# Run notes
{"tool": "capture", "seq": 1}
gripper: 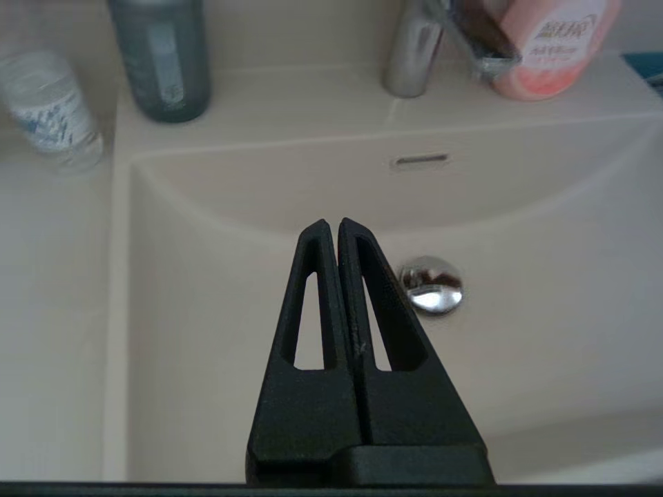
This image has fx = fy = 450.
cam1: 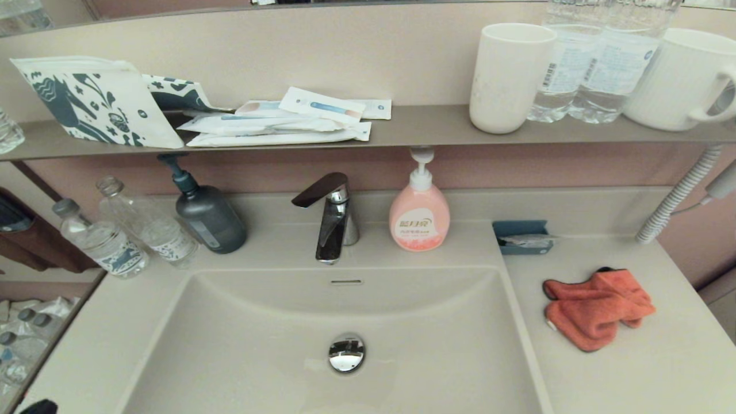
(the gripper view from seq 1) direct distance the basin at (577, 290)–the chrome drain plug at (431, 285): 0.156 m
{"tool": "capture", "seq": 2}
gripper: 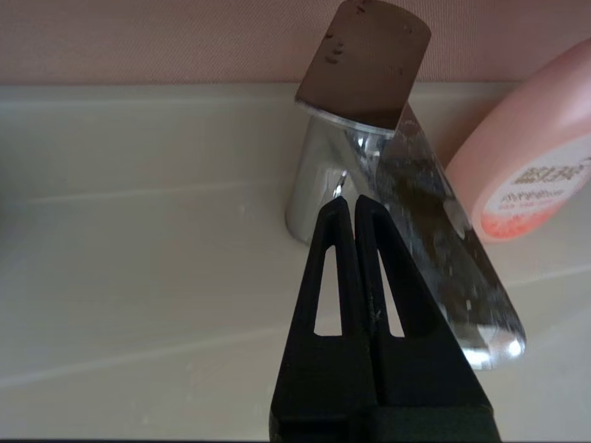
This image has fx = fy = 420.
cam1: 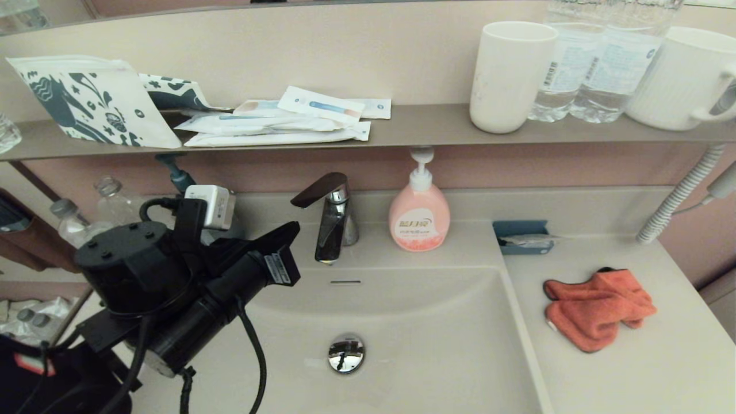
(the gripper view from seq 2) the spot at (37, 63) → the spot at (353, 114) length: 0.192 m
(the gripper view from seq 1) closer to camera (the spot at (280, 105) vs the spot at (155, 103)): the spot at (155, 103)
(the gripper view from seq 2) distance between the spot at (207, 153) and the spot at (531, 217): 0.237 m
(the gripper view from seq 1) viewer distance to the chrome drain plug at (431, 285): 0.487 m
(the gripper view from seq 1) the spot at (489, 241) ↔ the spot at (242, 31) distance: 0.357 m
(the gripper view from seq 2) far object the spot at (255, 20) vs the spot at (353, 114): the spot at (255, 20)
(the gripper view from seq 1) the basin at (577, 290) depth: 0.498 m
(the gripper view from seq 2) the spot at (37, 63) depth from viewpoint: 0.231 m
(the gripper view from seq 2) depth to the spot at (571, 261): 0.311 m
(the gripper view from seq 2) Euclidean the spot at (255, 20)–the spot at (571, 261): 0.289 m
